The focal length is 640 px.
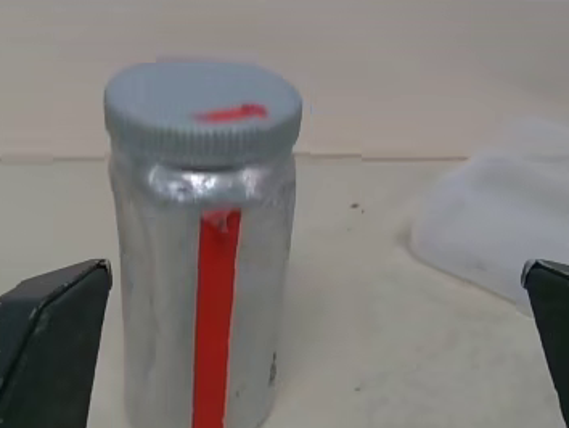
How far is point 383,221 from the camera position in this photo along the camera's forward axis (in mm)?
321

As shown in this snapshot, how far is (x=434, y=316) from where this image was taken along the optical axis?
0.26 m

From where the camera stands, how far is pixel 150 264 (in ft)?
0.55

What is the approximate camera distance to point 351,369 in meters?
0.23

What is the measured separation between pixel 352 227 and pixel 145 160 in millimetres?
176

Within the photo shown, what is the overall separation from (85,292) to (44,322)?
1.8 centimetres

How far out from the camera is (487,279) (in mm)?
283

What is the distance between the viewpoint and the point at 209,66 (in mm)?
178

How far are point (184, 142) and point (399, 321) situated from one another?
0.14m

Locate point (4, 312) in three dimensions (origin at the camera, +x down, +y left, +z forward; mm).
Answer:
(12, 33, 73)

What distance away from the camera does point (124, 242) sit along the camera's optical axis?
171 mm

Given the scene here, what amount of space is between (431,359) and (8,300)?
0.19 metres

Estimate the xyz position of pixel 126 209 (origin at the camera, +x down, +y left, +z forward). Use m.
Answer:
(-0.001, 0.041, 0.164)

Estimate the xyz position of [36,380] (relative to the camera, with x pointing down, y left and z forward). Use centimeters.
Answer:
(1.9, 2.8, 6.9)

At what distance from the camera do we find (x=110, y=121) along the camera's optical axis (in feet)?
0.51

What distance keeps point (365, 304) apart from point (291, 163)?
11.2 centimetres

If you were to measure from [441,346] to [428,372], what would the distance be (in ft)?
0.05

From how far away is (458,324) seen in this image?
25.9cm
